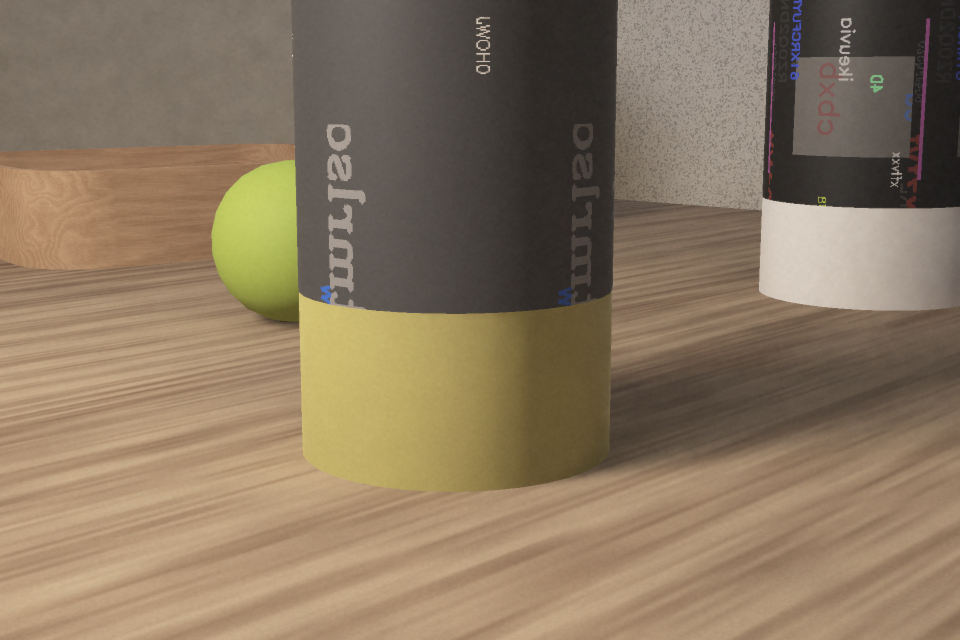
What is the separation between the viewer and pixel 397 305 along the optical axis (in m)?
0.289

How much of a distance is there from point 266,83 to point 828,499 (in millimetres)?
3106

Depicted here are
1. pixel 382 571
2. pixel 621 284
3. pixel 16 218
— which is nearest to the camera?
pixel 382 571

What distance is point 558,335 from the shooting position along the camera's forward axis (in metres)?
0.297

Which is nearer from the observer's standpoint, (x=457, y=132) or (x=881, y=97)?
(x=457, y=132)

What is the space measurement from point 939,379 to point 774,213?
0.157m

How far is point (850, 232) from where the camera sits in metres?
0.521

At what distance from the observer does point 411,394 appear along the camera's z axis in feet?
0.959

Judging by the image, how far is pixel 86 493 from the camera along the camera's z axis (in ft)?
0.965

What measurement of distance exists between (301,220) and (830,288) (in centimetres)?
28.5

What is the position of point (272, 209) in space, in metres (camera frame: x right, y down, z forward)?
(-0.073, -0.039, 0.467)

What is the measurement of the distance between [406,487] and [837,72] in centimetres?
29.8

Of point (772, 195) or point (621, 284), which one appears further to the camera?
point (621, 284)

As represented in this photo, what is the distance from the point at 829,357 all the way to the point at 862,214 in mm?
104

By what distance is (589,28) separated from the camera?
291 mm

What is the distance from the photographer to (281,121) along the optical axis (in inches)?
129.61

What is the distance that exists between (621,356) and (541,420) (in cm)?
14.4

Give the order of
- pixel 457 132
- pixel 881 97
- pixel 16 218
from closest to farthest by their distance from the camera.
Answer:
pixel 457 132, pixel 881 97, pixel 16 218

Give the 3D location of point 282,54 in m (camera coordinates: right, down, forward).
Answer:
(-0.483, -0.649, 3.263)

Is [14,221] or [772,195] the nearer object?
[772,195]

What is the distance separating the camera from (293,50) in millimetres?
305

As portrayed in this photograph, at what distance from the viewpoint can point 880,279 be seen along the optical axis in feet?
1.708

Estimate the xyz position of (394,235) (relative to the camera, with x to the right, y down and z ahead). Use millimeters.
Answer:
(-18, -18, 287)
